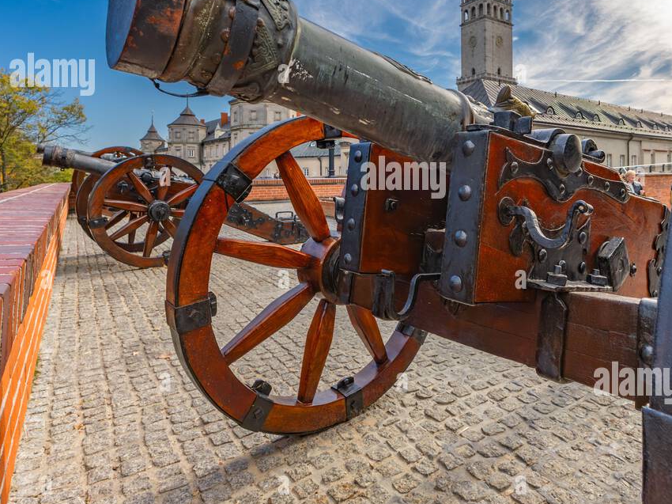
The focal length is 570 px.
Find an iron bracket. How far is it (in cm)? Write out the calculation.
Location: (558, 180)
Opposite edges: (503, 164), (628, 193)
Size in the image = √((628 − 503)² + (193 − 164)²) = 128 px
Real size ≈ 38.8 cm
Distance = focal length × real size / size in the image = 570 × 38.8 / 128 = 172.8 cm
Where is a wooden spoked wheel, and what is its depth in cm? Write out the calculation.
Location: (278, 312)
Opposite edges: (228, 154), (315, 429)
Size in the image = √((315 − 228)² + (429 − 154)²) = 288 px
Real size ≈ 114.0 cm
Distance = focal length × real size / size in the image = 570 × 114.0 / 288 = 225.6 cm
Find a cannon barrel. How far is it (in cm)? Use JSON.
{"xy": [263, 49], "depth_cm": 136.9}
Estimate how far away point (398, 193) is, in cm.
198.8
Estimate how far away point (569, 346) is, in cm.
159.2
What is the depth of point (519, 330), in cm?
167.6
